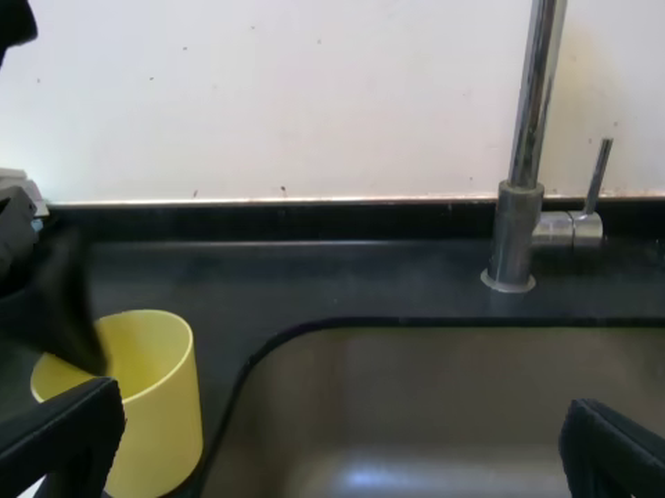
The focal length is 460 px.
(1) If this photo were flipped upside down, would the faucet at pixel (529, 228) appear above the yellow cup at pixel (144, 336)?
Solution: No
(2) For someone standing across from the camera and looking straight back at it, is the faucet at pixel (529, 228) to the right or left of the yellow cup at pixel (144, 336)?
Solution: Left
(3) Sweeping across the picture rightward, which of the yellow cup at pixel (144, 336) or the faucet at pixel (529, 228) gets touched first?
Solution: The yellow cup
